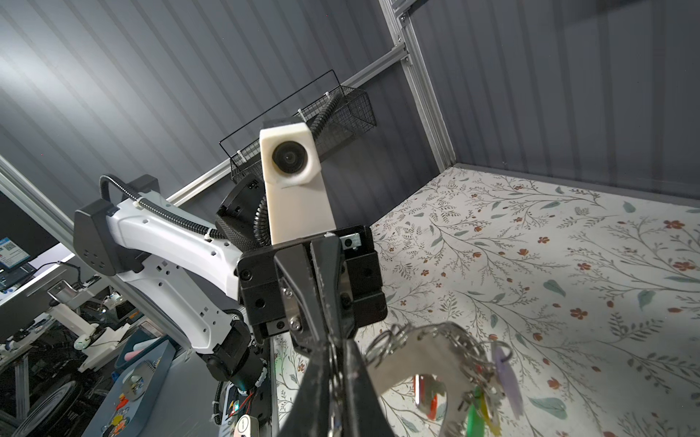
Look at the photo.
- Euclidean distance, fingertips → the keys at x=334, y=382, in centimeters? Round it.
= 2
